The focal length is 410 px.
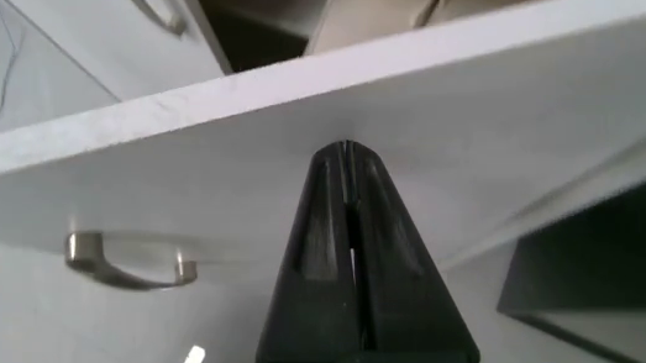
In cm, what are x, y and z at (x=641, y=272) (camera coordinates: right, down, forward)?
(37.8, 10.8, 47.8)

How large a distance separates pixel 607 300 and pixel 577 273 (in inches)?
4.32

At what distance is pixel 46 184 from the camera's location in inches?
5.82

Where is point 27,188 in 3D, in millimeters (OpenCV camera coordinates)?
(-113, 3, 149)

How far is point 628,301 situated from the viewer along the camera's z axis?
0.479 meters

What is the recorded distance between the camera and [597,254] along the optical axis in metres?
0.594

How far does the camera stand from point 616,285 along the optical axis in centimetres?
51.5

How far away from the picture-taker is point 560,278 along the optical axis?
2.227 feet

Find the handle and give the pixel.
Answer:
(122,279)

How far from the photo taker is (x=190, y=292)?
34.00 inches

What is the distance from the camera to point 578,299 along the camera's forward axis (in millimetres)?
592

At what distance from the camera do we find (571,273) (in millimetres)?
644
